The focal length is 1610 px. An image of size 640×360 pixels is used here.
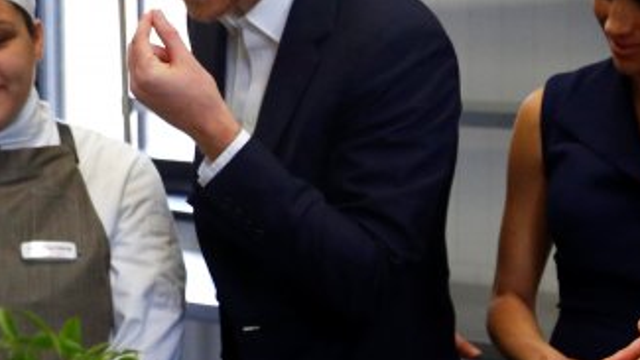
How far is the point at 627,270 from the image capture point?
6.47ft

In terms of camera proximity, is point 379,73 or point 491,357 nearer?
point 379,73

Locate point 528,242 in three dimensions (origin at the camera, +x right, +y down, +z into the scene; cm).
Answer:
(28, 8, 213)

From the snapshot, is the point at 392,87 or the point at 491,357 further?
the point at 491,357

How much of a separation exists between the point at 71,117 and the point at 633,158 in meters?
2.95

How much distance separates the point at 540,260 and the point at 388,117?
0.42 meters

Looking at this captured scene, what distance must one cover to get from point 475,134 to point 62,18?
152cm

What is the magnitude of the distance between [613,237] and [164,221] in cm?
57

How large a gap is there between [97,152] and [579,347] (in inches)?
26.5

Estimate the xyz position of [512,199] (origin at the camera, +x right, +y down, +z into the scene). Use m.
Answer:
(0.26, 0.03, 2.14)

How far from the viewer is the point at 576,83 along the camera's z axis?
82.8 inches

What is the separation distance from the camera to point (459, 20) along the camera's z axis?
12.3 ft

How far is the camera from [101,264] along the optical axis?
202cm

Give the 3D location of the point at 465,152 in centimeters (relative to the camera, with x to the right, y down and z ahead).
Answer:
(34, -6, 377)

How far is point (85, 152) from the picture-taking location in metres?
2.12

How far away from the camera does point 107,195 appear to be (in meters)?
2.06

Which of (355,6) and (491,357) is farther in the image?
(491,357)

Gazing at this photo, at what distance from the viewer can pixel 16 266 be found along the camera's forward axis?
1990 mm

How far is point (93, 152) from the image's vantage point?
2114 millimetres

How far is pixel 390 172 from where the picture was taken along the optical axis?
1.82 meters

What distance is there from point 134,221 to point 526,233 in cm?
52
